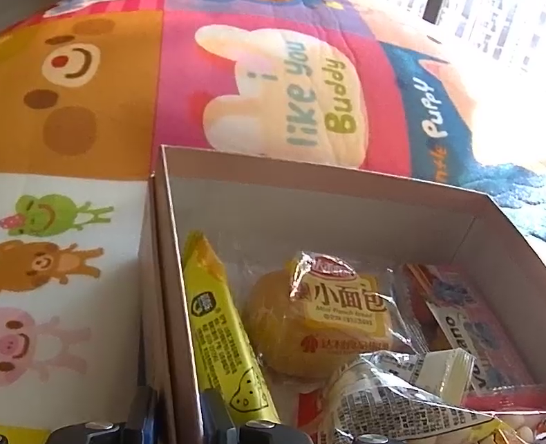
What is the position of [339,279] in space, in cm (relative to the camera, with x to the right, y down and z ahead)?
(3.1, 2.6, 23.7)

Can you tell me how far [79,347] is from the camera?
20.5cm

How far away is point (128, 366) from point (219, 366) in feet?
0.180

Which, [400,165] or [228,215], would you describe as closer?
[228,215]

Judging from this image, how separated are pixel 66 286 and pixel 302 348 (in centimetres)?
11.6

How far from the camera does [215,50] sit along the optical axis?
38.6 centimetres

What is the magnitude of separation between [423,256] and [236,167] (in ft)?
0.418

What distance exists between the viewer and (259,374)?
0.172 meters

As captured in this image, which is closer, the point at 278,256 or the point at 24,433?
the point at 24,433

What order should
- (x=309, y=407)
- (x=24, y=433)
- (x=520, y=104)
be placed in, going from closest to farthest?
1. (x=24, y=433)
2. (x=309, y=407)
3. (x=520, y=104)

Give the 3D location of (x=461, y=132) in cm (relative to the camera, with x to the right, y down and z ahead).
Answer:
(16.8, -8.1, 43.5)

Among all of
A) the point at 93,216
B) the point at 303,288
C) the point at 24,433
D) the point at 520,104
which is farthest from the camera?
the point at 520,104

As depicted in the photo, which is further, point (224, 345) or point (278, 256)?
point (278, 256)

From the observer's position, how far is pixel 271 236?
26.2cm

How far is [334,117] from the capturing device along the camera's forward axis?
15.42 inches

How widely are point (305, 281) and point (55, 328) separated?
0.371 ft

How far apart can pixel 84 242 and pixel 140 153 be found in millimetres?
92

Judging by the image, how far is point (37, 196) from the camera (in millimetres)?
299

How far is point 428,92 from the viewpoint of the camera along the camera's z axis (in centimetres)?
44.2

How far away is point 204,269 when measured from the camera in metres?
0.219

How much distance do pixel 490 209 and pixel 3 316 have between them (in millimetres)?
266

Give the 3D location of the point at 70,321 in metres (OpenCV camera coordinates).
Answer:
(-0.090, 0.044, 0.215)

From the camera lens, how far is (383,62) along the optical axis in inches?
17.46
